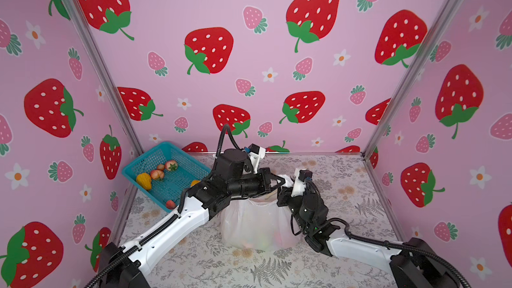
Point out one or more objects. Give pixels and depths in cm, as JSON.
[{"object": "red fake apple", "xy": [156, 174], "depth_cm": 108.9}, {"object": "yellow fake lemon", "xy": [144, 179], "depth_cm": 106.8}]
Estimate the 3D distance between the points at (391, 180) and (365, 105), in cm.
35.9
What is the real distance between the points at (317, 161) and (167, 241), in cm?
93.9
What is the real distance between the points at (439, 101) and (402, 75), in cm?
20.3
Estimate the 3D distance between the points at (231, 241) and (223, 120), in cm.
57.0
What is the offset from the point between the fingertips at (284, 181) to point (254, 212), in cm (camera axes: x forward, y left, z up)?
5.9, 8.5, -10.3
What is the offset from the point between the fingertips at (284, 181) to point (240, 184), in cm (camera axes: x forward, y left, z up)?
-9.1, 12.9, -0.8
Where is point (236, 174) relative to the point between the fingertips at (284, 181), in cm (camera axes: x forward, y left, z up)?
-12.7, 13.9, 2.0
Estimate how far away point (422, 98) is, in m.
0.908
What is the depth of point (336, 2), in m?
0.774
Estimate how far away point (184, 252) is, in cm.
90.7
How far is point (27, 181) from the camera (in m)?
0.608
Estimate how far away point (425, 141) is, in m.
0.881
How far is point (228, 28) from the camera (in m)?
0.832
